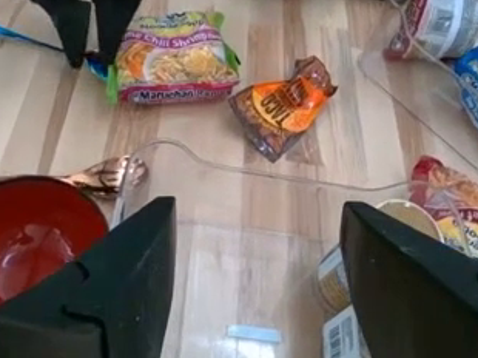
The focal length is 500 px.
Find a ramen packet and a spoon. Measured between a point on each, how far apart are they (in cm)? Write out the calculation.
Ramen packet: pixel (175, 57), depth ≈ 50.4 cm
Spoon: pixel (99, 179), depth ≈ 43.8 cm
Difference in the image plane ≈ 13.2 cm
Depth difference = 50.4 - 43.8 = 6.6 cm
Straight-line distance = √(difference in the image plane² + depth difference²) = √(13.2² + 6.6²) = 14.8 cm
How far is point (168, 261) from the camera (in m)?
0.094
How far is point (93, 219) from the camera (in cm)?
36.9
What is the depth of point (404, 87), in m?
0.600
